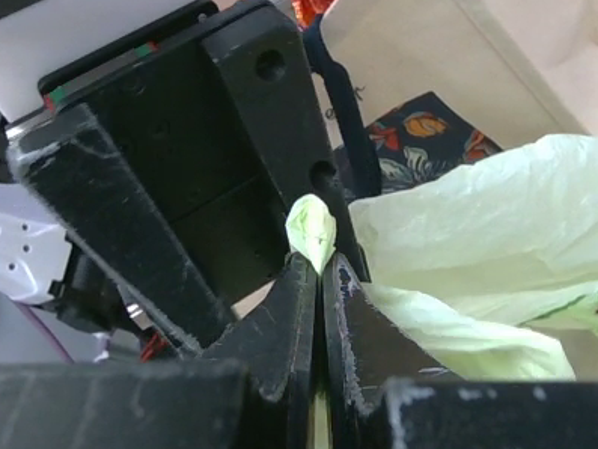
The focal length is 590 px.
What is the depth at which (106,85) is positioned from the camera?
133 millimetres

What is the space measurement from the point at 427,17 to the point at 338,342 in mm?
237

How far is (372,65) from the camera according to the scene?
31.6 cm

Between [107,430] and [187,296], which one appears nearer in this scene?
[107,430]

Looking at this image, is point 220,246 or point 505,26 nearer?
point 220,246

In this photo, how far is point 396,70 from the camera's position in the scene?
0.32 meters

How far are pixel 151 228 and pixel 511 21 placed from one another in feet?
1.03

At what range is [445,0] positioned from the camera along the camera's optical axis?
274 millimetres

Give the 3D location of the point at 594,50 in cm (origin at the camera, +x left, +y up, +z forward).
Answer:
(-22.4, 13.2, 43.0)

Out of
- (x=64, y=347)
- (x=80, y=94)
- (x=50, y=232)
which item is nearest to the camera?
(x=80, y=94)

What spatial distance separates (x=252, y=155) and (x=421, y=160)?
0.26 m

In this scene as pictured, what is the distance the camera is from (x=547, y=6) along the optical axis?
0.38 m

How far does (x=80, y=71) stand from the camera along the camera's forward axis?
0.455ft

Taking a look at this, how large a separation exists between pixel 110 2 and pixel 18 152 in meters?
0.04

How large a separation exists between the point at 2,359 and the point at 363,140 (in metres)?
0.71

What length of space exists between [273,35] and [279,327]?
7.2 centimetres

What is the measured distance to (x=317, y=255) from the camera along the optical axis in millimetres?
134

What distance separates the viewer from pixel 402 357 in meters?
0.08

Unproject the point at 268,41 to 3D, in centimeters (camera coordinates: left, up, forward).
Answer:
(0.7, 4.2, 13.4)

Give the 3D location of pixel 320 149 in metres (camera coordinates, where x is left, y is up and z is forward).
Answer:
(-0.006, 0.019, 0.153)

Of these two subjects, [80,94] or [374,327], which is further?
[80,94]

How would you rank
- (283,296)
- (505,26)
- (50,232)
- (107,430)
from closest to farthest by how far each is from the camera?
1. (107,430)
2. (283,296)
3. (505,26)
4. (50,232)

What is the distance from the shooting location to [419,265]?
0.698 feet
